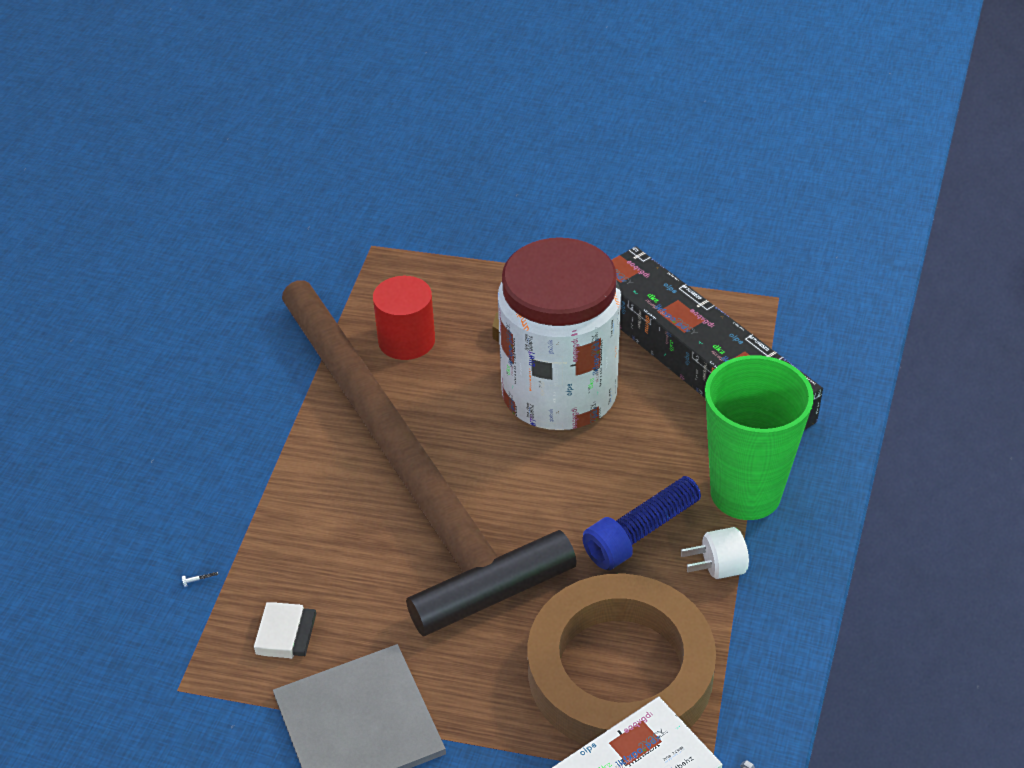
What's the depth of the point at [673, 60] in this frame? In cm, please. Leave out the unit. Answer: 140.7
How much is the distance from the hammer @ [427, 487] to the plug @ [721, 553]? In cm, please. Leave out the unit. Answer: 20.0
Estimate how far the cup @ [748, 452] lies from the point at [1019, 703] in the physical scene. In cm, please. Leave out the unit. Answer: 92.5
Between the point at [606, 267] and the point at [673, 60], what's the distance? In cm, please. Leave out the unit. Answer: 44.9
distance from the point at [944, 102] to the point at [409, 304]? In cm, please. Leave out the unit. Answer: 55.5
Depth-wise, how much farther is the point at [944, 102] than the plug @ [721, 553]? In cm, please. Leave out the unit. Answer: 38.3
